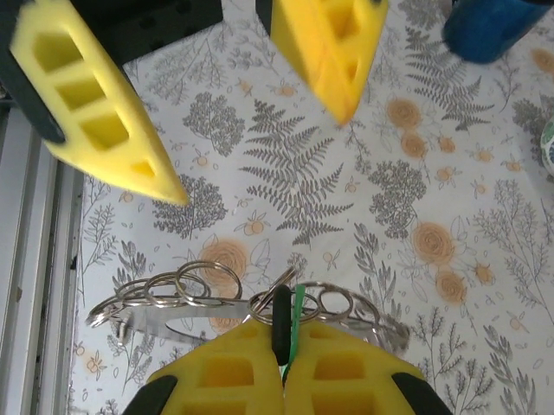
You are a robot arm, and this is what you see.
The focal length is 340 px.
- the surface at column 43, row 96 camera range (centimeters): 9
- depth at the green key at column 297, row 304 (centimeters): 9
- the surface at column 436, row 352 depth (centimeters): 28
